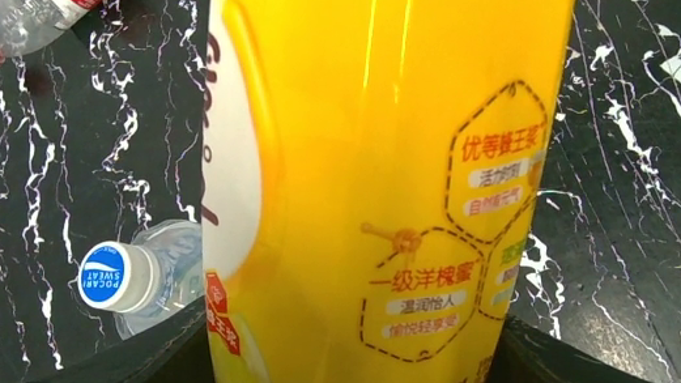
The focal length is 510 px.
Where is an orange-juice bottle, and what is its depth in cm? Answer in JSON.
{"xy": [386, 46], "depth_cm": 6.3}
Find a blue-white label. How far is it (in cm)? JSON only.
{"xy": [101, 276], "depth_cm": 21.9}
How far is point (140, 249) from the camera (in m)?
0.232
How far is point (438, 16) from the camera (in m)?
0.063
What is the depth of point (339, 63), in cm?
6.5
